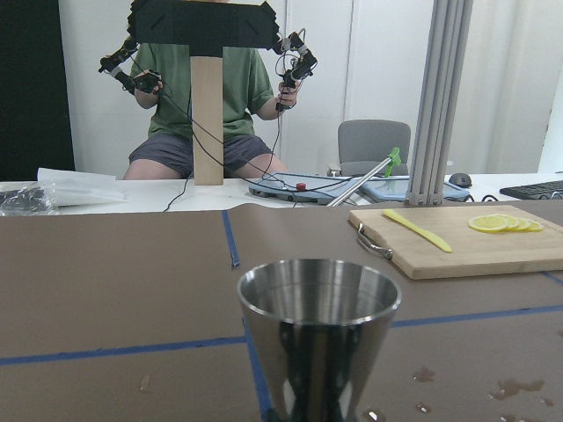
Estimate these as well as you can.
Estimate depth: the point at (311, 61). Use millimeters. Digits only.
1323
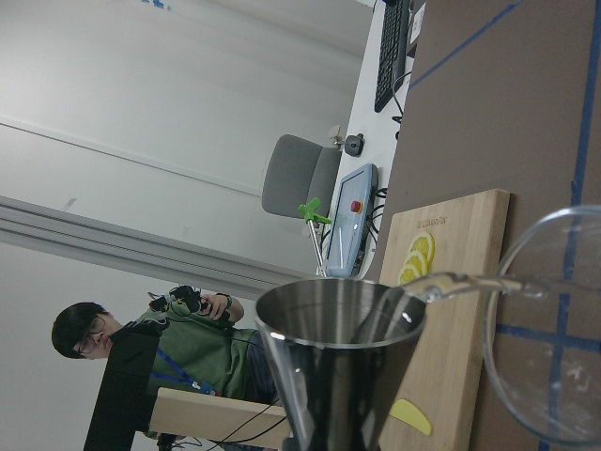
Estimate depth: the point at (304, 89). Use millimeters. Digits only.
2791
